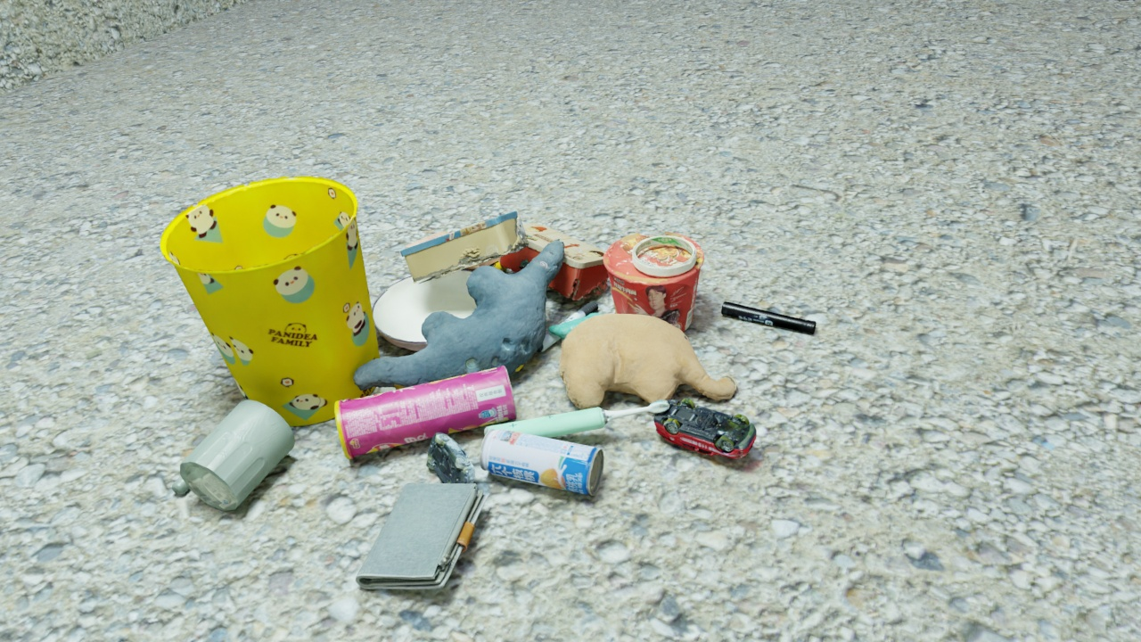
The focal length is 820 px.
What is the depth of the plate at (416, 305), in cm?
119.8
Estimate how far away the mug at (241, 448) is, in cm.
96.3
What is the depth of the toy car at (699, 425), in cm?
95.3
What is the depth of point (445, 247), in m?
1.309
